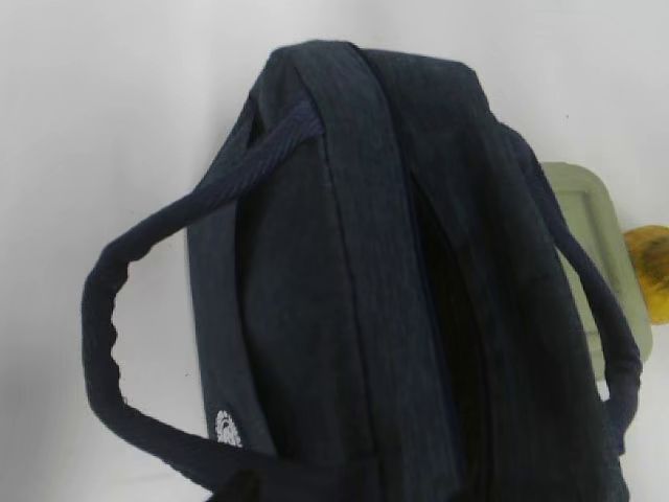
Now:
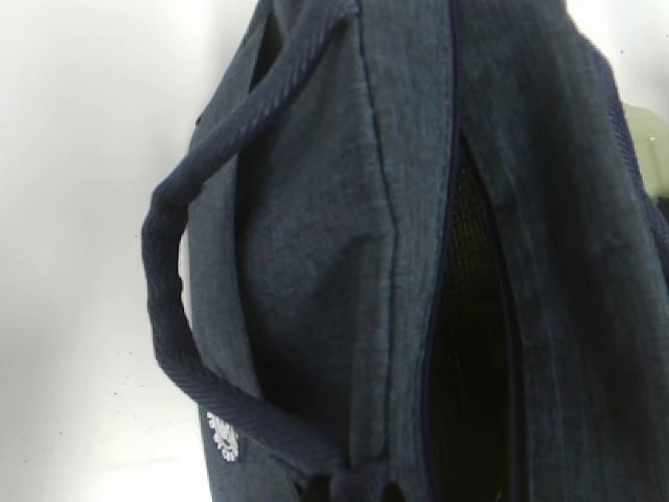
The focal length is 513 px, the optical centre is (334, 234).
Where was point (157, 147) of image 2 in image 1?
[165, 196]
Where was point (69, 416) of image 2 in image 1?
[84, 434]
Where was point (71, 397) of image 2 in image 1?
[86, 416]
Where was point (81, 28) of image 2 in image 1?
[100, 96]
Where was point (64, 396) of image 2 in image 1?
[80, 416]
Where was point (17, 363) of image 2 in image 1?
[39, 386]
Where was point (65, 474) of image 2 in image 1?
[80, 486]
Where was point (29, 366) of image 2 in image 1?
[50, 388]
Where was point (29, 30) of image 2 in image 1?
[56, 98]
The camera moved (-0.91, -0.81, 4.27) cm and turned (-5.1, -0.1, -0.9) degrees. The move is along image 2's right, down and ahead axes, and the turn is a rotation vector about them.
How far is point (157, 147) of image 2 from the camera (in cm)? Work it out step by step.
Same point in image 1: (165, 196)
Lens distortion: small
With the camera's turn undone = (165, 196) rotated by (5.1, 0.1, 0.9) degrees = (165, 147)
Shift in x = 165 − 157 = 8 px, too small to triangulate
Depth by eye ≈ 31.4 cm
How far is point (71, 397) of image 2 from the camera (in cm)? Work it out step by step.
Same point in image 1: (86, 416)
Lens distortion: small
With the camera's turn undone = (86, 416) rotated by (5.1, 0.1, 0.9) degrees = (91, 362)
Shift in y = 362 − 397 = -35 px
Pixels from centre = 362 − 234 = 128 px
Depth = (focal length × move down − pixels from centre × move ahead) / shift = (513 × (-0.81) − 128 × 4.27) / (-35) = (-415.53 − 546.56) / (-35) = -962.09 / (-35) = 27.5 cm
